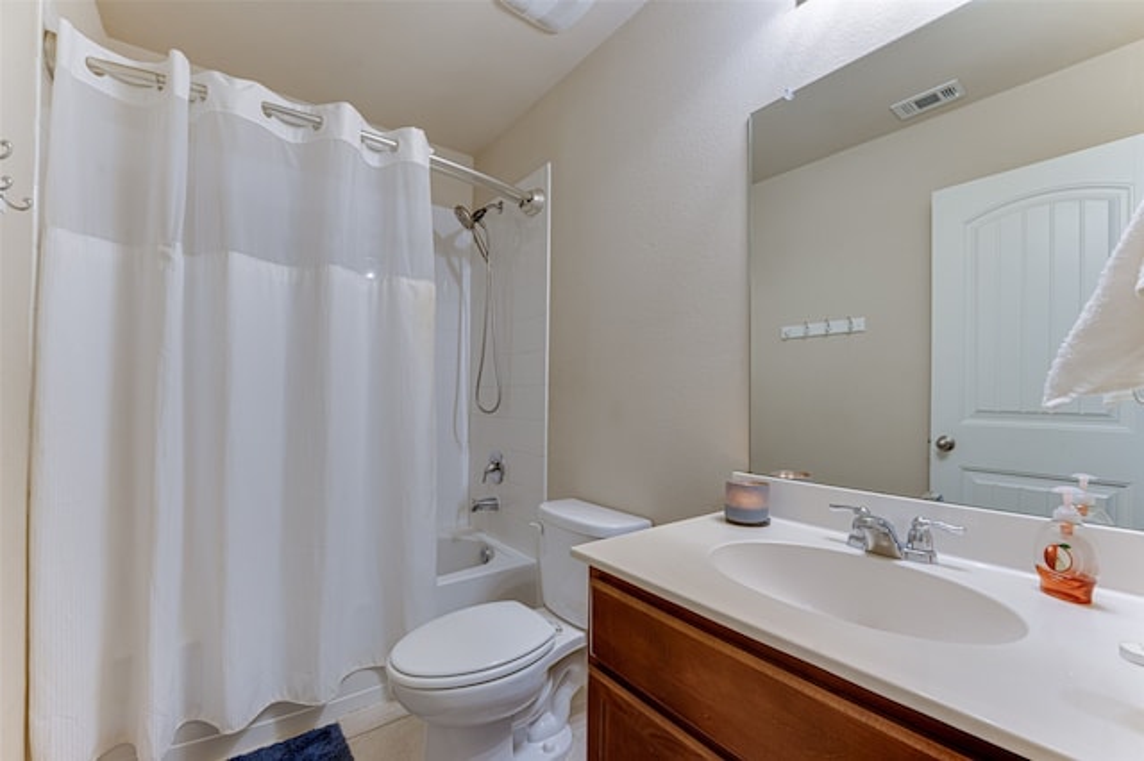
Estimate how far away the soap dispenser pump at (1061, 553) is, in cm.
69.6
